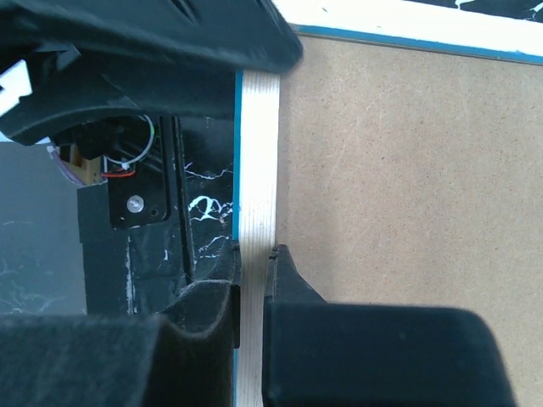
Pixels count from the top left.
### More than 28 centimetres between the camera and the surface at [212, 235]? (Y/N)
Y

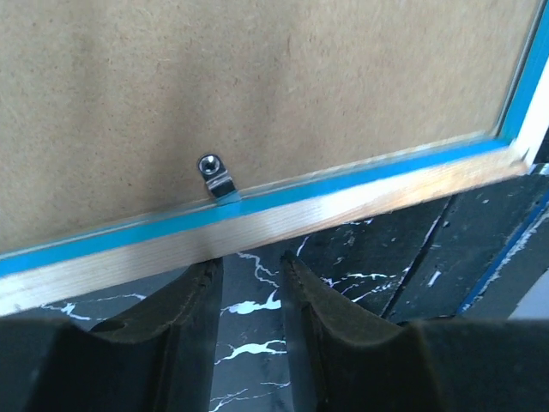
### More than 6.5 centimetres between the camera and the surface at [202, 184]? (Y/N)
Y

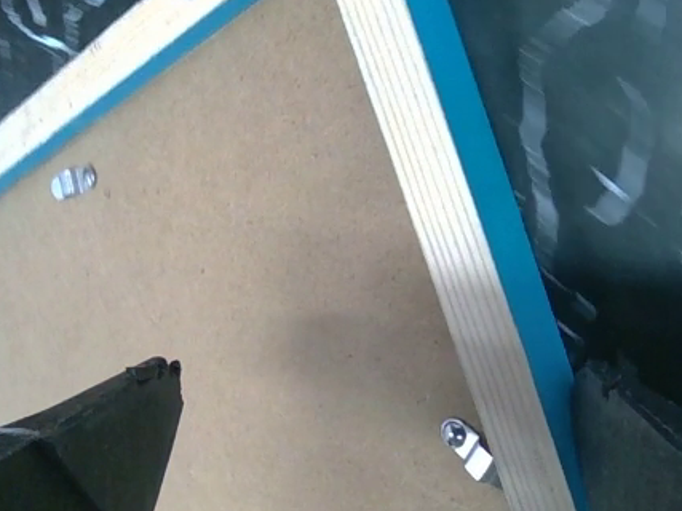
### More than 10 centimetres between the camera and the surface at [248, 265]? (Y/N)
Y

